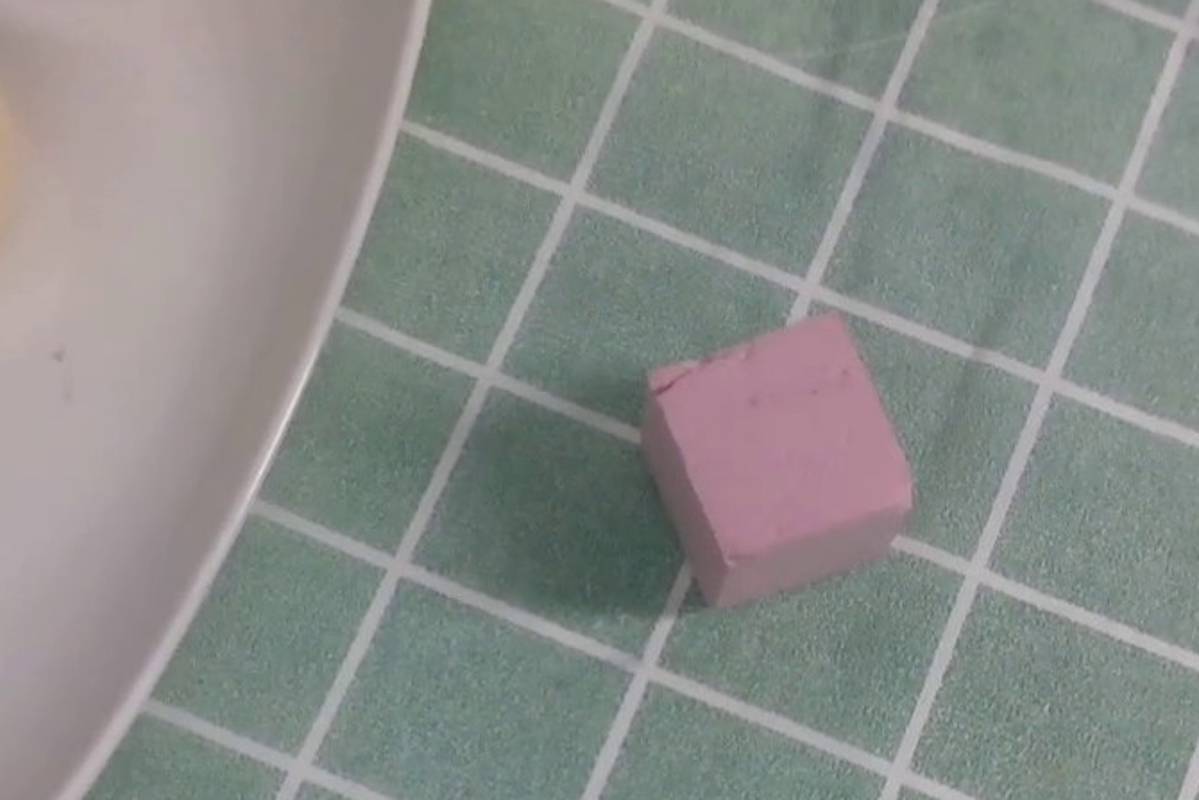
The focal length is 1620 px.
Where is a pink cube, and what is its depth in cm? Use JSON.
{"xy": [773, 455], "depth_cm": 26.8}
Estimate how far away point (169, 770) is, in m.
0.291
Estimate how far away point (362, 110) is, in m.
0.299
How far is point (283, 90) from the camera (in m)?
0.311
